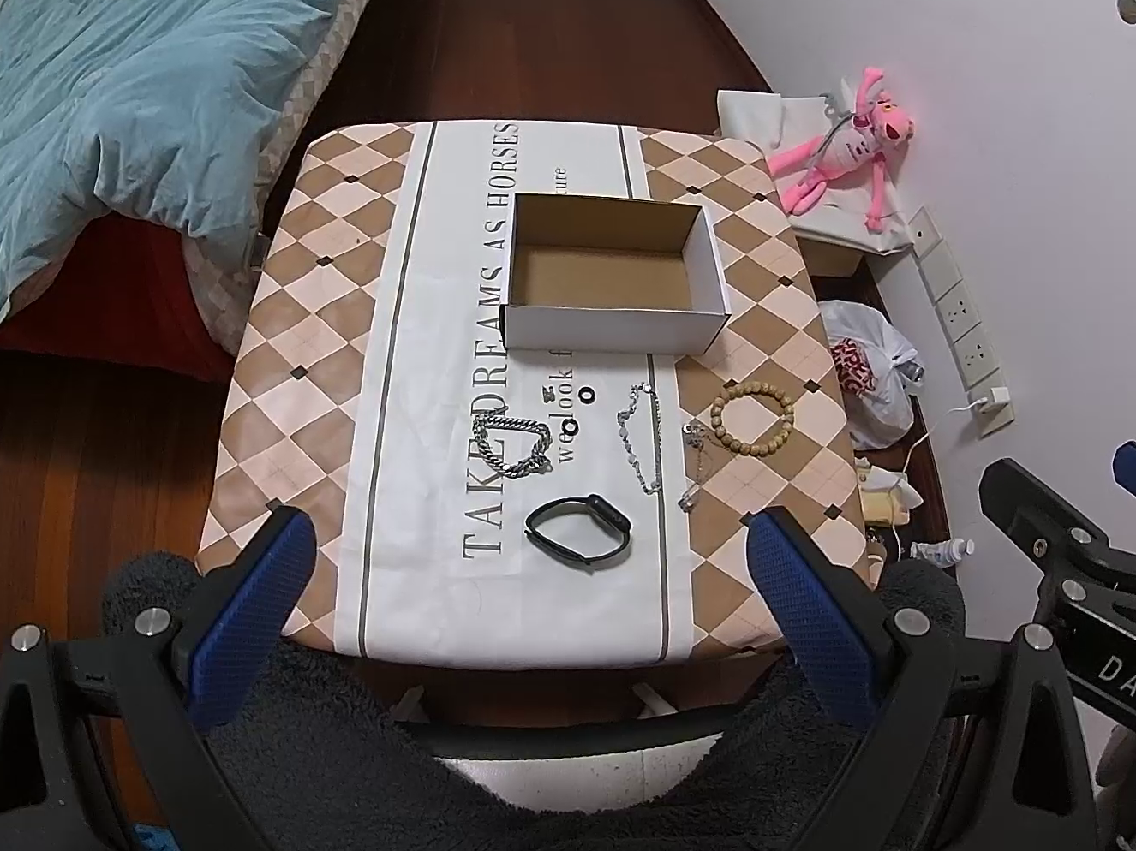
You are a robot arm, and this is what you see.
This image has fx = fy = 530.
Q: Can u tell how long the black wristband is
A: 7.6 centimeters
Q: Please give distance of the white box at pixel (612, 275) from the blue blanket at pixel (131, 78).
A: 58.2 centimeters
Q: Work out which of the white box and the black wristband is closer to the camera.
A: The black wristband
